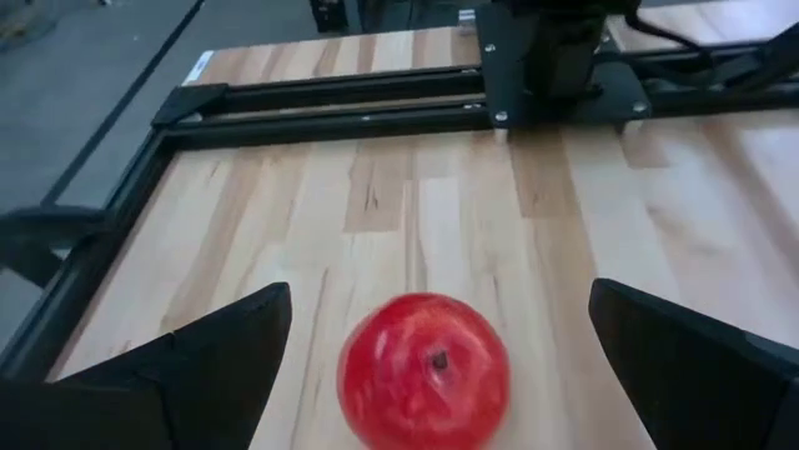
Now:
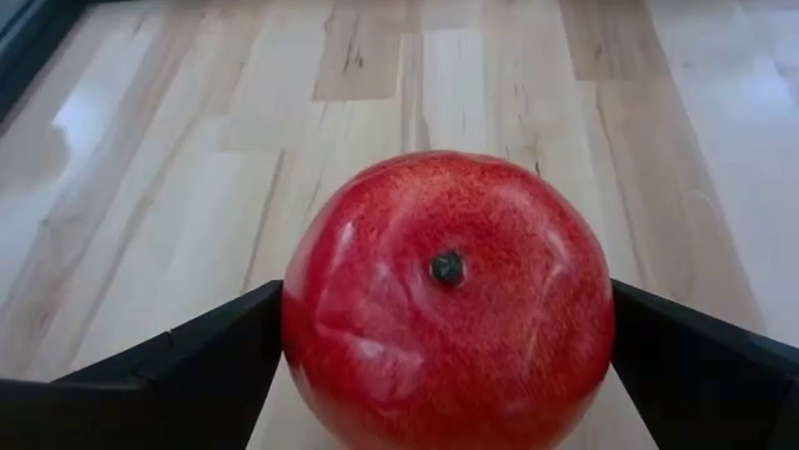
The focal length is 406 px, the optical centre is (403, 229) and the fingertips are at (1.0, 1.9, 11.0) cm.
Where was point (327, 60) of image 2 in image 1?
[352, 200]
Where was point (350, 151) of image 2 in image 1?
[372, 269]
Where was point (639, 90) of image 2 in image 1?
[561, 225]
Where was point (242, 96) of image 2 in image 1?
[294, 228]
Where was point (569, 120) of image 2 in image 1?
[517, 248]
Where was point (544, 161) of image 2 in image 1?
[500, 279]
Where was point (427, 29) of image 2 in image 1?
[421, 178]
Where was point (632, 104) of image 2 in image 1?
[556, 235]
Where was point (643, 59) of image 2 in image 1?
[565, 202]
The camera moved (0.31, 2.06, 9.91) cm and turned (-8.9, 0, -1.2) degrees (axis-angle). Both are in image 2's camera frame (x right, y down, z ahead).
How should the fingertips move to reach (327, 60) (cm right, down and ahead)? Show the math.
In image 1: (352, 200)
Lens distortion: small
With the camera's turn undone = (352, 200) rotated by (8.9, 0, 1.2) degrees = (352, 134)
Disparity in y = 134 - 60 = 74 px
Pixels from centre = 134 - 229 = -95 px
Depth = (focal length · move down - pixels from centre · move ahead) / disparity = (406 · 2.06 - (-95) · 9.91) / 74 = (836.36 - (-941.45)) / 74 = 1777.81 / 74 = 24.0 cm
Right of the camera = (x - centre x) · depth / focal length = (327 - 403) · 24.0 / 406 = -4.5 cm
Down from the camera = (y - centre y) · depth / focal length = (60 - 229) · 24.0 / 406 = -10.0 cm
From the fingertips = (right, down, depth) - fingertips = (-4.5, -10.0, 24.0) - (1.0, 1.9, 11.0) = (-5.5, -11.9, 13.0) cm
Between the fingers? no
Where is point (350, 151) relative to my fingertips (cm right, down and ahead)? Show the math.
In image 1: (372, 269)
Lens distortion: small
With the camera's turn undone = (372, 269) rotated by (8.9, 0, 1.2) degrees = (372, 205)
Disparity in y = 205 - 151 = 54 px
Pixels from centre = 205 - 229 = -24 px
Depth = (focal length · move down - pixels from centre · move ahead) / disparity = (406 · 2.06 - (-24) · 9.91) / 54 = (836.36 - (-237.84)) / 54 = 1074.2 / 54 = 19.9 cm
Right of the camera = (x - centre x) · depth / focal length = (350 - 403) · 19.9 / 406 = -2.6 cm
Down from the camera = (y - centre y) · depth / focal length = (151 - 229) · 19.9 / 406 = -3.8 cm
From the fingertips = (right, down, depth) - fingertips = (-2.6, -3.8, 19.9) - (1.0, 1.9, 11.0) = (-3.6, -5.7, 8.9) cm
Between the fingers? no
